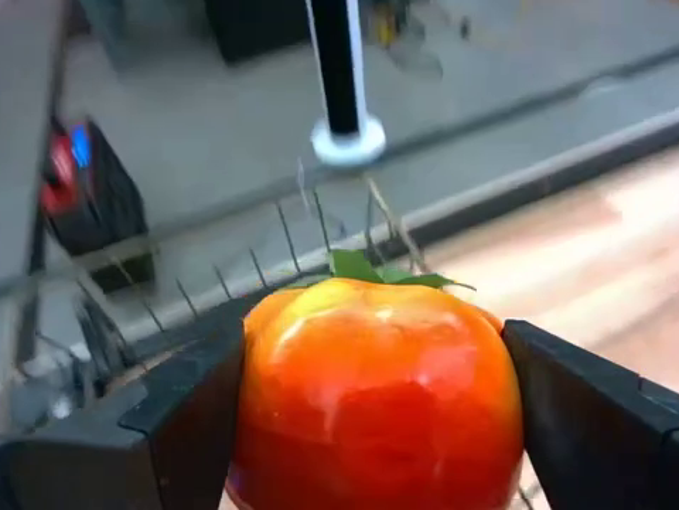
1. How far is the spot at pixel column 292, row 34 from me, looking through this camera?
About 2447 millimetres.
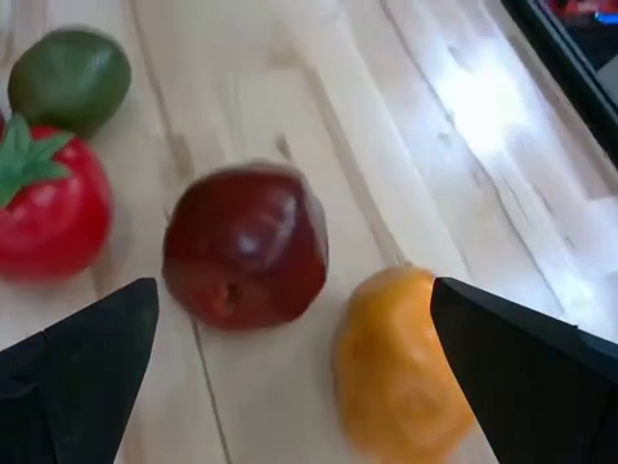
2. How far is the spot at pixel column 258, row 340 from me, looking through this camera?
About 218 millimetres.
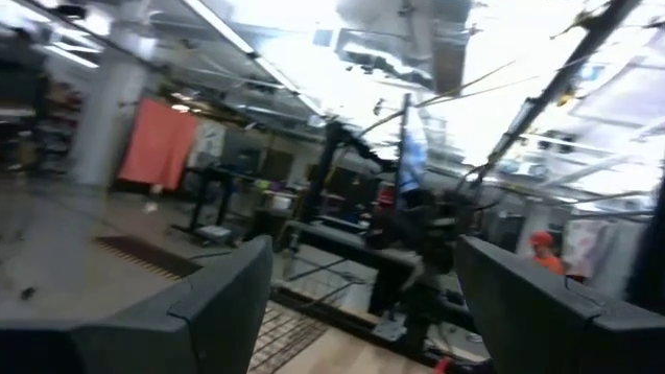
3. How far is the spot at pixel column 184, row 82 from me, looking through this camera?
About 5651 millimetres.
